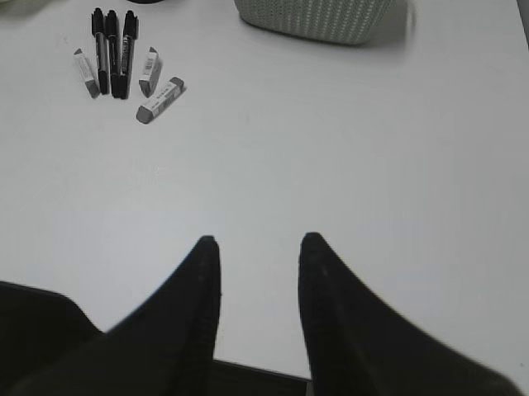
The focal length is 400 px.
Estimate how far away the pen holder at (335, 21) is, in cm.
46.6
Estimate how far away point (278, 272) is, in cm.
33.5
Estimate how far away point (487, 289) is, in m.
0.336
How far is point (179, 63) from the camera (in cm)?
45.6
